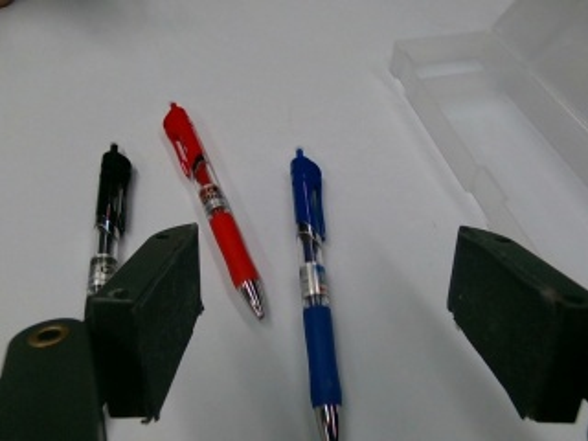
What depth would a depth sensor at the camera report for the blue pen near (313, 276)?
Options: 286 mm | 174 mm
174 mm
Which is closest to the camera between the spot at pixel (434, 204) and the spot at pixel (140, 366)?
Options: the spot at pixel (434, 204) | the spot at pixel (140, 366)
the spot at pixel (140, 366)
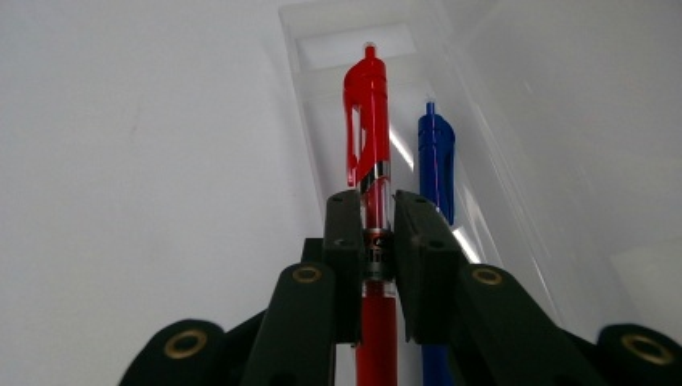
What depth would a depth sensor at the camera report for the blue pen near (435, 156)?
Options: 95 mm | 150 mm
150 mm
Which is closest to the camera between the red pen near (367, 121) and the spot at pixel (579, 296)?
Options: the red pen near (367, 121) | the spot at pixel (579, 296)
the red pen near (367, 121)
